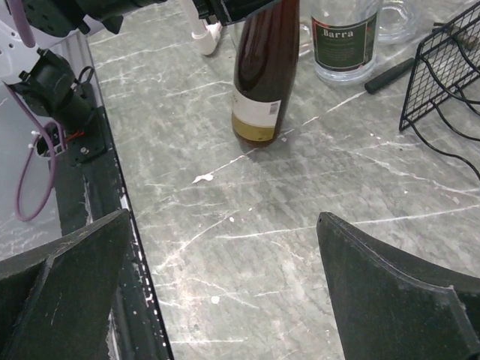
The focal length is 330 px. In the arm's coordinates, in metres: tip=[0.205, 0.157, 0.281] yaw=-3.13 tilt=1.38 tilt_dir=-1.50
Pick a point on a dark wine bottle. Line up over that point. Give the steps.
Dark wine bottle: at (269, 40)
Going straight down, the gripper lands at: (291, 302)
Error right in the image ≈ 0.015 m (as if seen from straight overhead; perspective puts the point's pixel left of the landing spot)
Error up in the image ≈ 0.235 m
Image right, in the arm's axes = (cos(yaw), sin(yaw)) = (cos(-3.13), sin(-3.13)) = (-1.000, -0.012)
Image up, in the arm's axes = (-sin(yaw), cos(yaw)) = (0.012, -1.000)
Move = error right * image right + error up * image up = 0.015 * (-1.000, -0.012) + 0.235 * (0.012, -1.000) = (-0.012, -0.235) m
New position = tip + move = (0.205, 0.157) + (-0.012, -0.235) = (0.193, -0.078) m
Length of the move = sqrt((-0.012)^2 + (-0.235)^2) = 0.235 m
Lined up before moving (within 0.02 m)? 0.235 >= 0.02, so no
